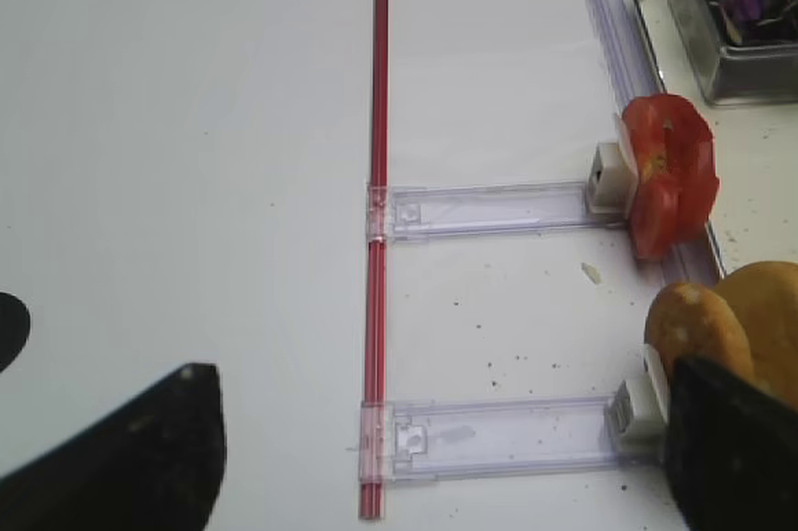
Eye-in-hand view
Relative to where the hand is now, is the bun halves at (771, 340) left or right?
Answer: The answer is right.
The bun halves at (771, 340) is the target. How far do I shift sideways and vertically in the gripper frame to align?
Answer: Go 12.6 cm right and 5.6 cm down.
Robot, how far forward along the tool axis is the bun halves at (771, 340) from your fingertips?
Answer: Estimated 12.6 cm.
